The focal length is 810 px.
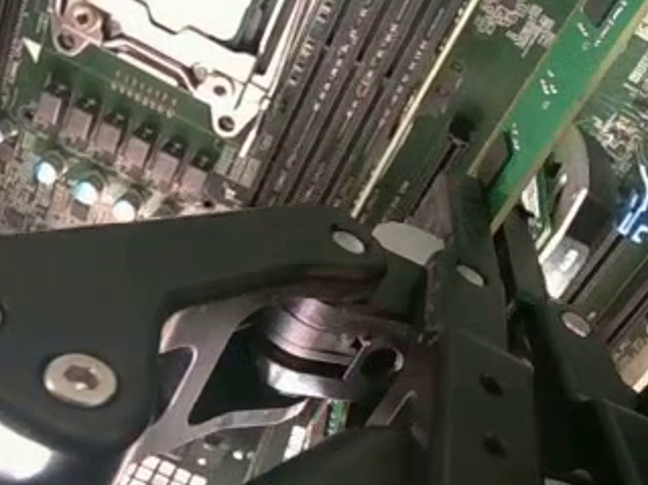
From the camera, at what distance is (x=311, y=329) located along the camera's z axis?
113mm

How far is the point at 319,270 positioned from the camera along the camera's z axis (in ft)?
0.36

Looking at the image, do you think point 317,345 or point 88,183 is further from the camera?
point 88,183

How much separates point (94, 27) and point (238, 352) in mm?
179

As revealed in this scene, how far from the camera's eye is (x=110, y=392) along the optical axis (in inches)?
3.02

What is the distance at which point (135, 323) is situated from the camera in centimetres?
8.6

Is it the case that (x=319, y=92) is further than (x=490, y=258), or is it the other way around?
(x=319, y=92)

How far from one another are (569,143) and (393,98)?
0.06 m

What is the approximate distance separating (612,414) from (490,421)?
0.070ft

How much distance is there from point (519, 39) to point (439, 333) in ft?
0.53

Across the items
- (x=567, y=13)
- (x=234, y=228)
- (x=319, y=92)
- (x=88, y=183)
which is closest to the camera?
(x=234, y=228)

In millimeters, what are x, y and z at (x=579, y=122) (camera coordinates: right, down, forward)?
(80, -38, 246)

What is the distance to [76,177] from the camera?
294mm

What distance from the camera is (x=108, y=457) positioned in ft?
0.24

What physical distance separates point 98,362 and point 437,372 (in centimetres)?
3.8

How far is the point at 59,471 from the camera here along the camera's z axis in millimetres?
72

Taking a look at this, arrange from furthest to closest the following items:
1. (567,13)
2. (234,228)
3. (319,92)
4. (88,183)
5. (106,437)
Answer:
(88,183) > (319,92) > (567,13) > (234,228) > (106,437)

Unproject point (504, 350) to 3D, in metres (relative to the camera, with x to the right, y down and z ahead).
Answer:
(0.025, 0.015, 0.110)

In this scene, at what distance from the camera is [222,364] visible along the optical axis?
0.11 meters

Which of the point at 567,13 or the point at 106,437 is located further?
the point at 567,13

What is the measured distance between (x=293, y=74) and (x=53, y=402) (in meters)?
0.20

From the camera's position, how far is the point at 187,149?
28.0cm

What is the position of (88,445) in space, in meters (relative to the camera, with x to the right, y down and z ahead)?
(-0.020, 0.018, 0.072)
